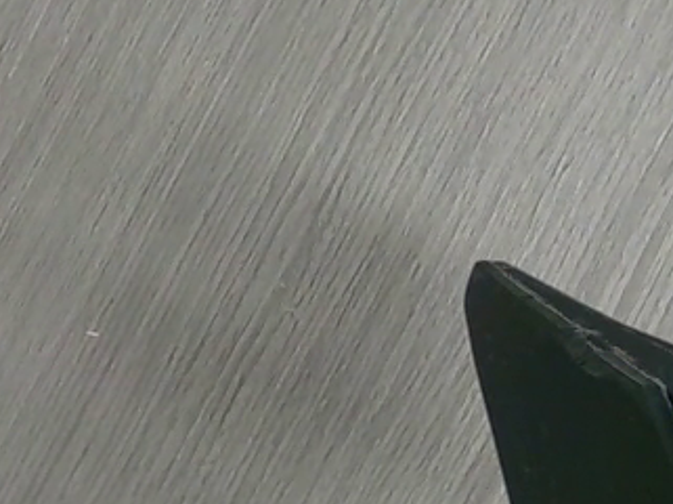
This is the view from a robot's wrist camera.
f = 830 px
The estimated depth of the spot at pixel (177, 299) from the camera is 28.5 centimetres.
The estimated depth of the spot at pixel (26, 309) from the camera is 28.6 centimetres.
The estimated depth of the spot at pixel (156, 217) from the camera is 28.5 centimetres.
The estimated depth of the spot at pixel (47, 208) from the camera is 28.6 centimetres.
The estimated depth of the spot at pixel (225, 475) from the camera is 28.4 centimetres.
The estimated depth of the spot at pixel (470, 164) from the camera is 28.3 centimetres.
The spot at pixel (275, 299) sits 28.4 centimetres from the camera.
In the real scene, the spot at pixel (470, 164) and the spot at pixel (156, 217) are separated by 11.0 centimetres, point to point.
